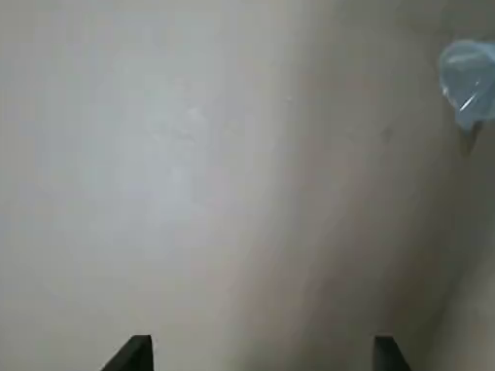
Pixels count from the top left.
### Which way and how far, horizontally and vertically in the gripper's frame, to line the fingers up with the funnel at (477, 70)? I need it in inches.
8.9 in right, then 7.3 in up

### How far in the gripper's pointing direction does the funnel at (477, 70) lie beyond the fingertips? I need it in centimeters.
30.8 cm

